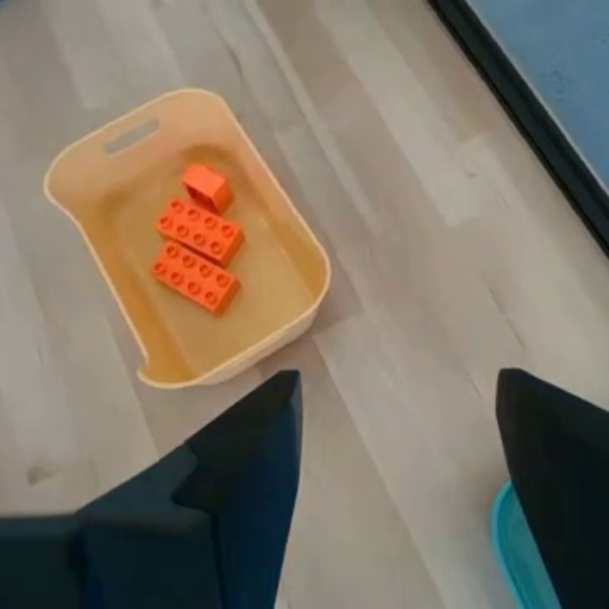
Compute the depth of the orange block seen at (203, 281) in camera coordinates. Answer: about 43.0 cm
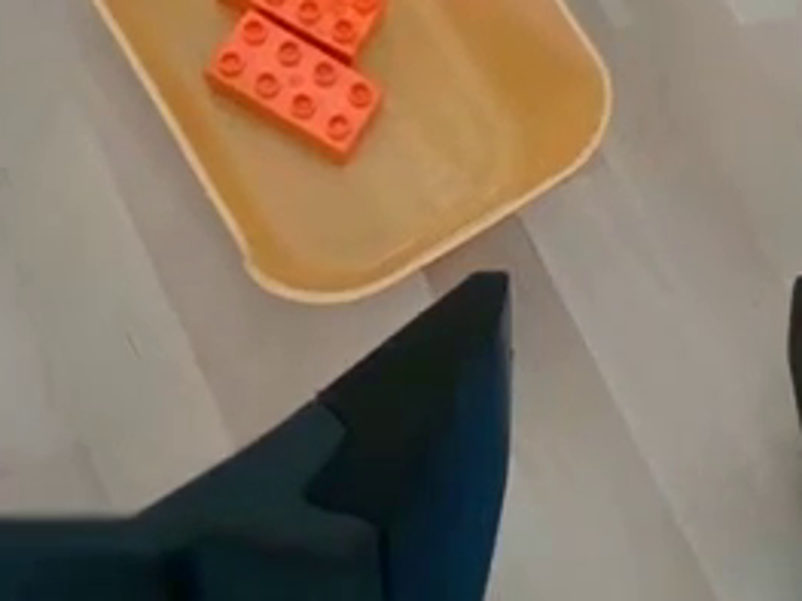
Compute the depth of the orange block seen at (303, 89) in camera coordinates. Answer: about 39.8 cm
